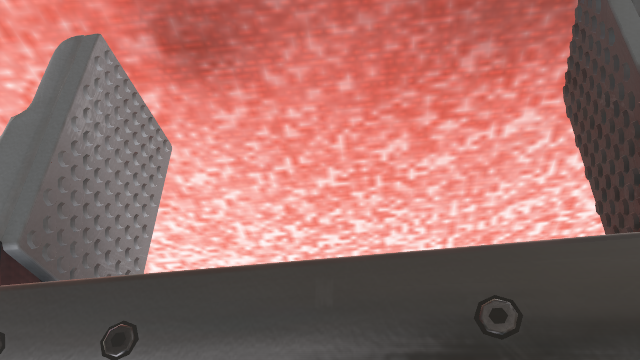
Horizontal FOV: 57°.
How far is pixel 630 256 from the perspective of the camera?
0.062 m

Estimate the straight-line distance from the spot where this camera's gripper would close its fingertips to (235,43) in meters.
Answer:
0.037

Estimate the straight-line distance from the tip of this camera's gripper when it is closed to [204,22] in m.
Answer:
0.041

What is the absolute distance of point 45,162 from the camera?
0.102 metres

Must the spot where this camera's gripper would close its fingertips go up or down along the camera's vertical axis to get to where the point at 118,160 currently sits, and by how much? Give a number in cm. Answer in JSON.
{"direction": "down", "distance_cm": 2.1}

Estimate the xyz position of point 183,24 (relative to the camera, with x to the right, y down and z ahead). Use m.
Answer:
(-0.034, -0.039, 0.148)

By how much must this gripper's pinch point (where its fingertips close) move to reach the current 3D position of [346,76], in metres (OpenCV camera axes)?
(0.002, -0.004, 0.034)

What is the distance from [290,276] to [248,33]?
0.313 feet

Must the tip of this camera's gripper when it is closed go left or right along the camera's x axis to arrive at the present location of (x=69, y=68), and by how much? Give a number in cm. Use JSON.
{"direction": "left", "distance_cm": 5.4}

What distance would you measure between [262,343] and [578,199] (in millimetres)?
177

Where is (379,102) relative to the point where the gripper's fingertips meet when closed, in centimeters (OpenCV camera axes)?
(1.2, 0.3, 4.2)

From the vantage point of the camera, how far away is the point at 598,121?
106 mm

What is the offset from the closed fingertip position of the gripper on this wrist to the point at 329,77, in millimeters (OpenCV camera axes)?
(-2, -3, 34)

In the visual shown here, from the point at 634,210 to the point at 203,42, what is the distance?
107 millimetres

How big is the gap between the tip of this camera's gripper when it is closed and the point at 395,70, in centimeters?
3.6

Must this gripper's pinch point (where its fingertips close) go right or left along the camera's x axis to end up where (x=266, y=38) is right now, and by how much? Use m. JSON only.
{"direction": "left", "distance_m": 0.019}

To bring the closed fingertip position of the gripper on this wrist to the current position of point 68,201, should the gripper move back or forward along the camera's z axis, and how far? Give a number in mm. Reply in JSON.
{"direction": "back", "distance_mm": 23}

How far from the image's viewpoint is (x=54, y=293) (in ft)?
0.248

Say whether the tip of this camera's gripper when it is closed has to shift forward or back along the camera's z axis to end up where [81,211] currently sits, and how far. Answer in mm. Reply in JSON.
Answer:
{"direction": "back", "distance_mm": 19}

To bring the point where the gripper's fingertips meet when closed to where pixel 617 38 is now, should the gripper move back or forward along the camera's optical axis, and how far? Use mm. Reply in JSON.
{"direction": "back", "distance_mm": 35}
